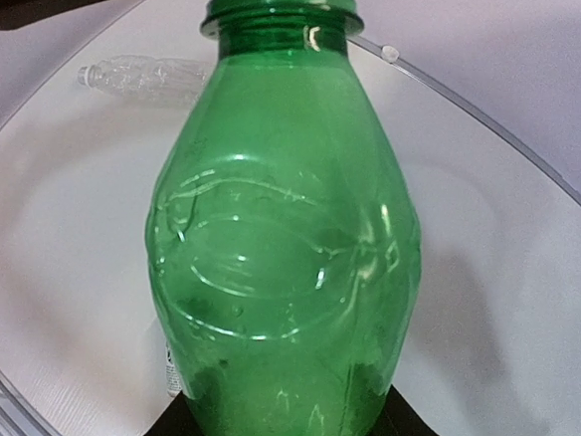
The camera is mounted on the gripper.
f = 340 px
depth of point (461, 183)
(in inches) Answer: 17.4 in.
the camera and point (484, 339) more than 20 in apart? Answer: No.
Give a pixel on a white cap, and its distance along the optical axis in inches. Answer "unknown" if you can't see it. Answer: (390, 53), 20.3 in
